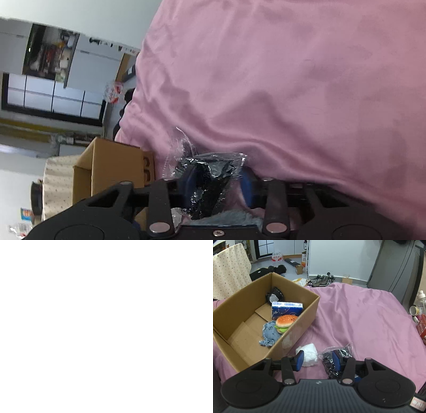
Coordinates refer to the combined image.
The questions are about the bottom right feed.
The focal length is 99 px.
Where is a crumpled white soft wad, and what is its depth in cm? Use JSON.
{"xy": [309, 356], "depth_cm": 18.0}
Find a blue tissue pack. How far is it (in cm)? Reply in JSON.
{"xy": [287, 309], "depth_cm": 20.7}
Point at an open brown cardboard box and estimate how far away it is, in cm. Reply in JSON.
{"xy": [305, 318], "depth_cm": 18.0}
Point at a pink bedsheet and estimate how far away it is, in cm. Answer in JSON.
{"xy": [366, 319], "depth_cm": 26.4}
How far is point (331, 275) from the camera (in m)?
1.044
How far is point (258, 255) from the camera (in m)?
1.701
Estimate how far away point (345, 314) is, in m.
0.264
